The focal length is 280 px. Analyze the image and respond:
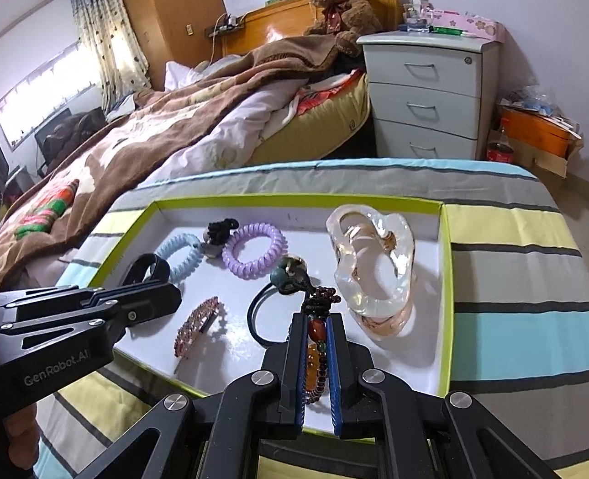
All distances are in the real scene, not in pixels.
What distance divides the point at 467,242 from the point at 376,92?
0.827 meters

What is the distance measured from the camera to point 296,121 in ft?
2.513

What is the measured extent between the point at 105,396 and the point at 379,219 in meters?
0.242

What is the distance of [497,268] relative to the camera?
0.156m

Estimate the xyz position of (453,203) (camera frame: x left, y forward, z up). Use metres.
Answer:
(-0.134, 0.210, 0.032)

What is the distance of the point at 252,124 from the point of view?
26.09 inches

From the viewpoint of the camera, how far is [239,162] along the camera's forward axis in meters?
0.643

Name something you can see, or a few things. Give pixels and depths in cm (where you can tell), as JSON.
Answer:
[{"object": "pink rhinestone clip", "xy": [200, 324], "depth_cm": 18.2}, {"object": "purple coil tie", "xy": [255, 251]}, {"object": "bead bracelet", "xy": [318, 347]}, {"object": "striped cloth", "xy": [522, 292], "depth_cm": 13.7}]

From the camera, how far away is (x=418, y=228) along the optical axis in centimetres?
18.8

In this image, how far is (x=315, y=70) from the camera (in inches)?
32.99

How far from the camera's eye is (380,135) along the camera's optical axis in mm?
939

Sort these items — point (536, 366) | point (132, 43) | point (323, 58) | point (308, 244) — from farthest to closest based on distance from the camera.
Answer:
point (132, 43) > point (323, 58) > point (308, 244) > point (536, 366)

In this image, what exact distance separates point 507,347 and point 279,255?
16.9 cm

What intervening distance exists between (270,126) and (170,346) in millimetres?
677

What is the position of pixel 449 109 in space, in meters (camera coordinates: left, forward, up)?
(-0.454, 0.681, 0.396)

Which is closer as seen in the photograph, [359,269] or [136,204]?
[359,269]

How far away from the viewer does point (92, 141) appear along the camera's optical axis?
137.1 centimetres

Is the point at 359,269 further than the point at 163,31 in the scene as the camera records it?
No
